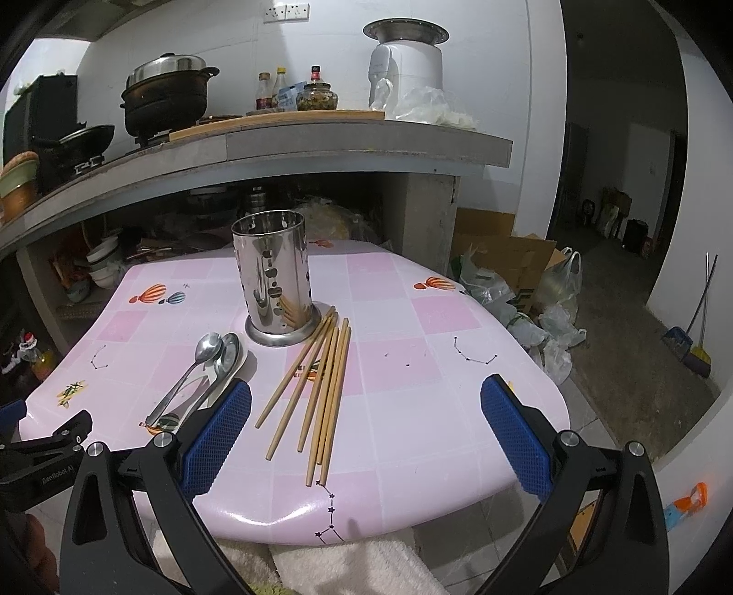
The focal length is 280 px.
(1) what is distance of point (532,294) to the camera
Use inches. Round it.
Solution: About 43 inches.
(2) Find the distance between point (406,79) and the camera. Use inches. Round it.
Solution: About 25 inches.
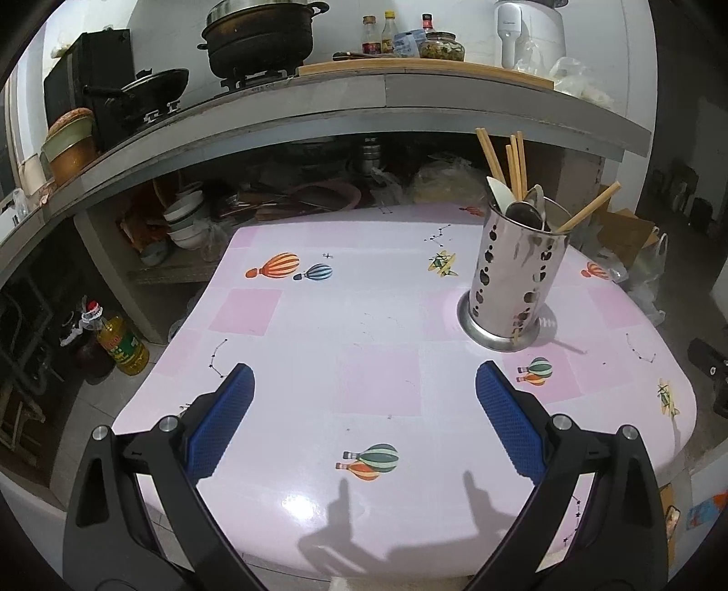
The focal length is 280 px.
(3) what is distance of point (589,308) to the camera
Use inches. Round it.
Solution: About 13 inches.
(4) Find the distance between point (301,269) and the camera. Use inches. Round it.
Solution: About 18 inches.
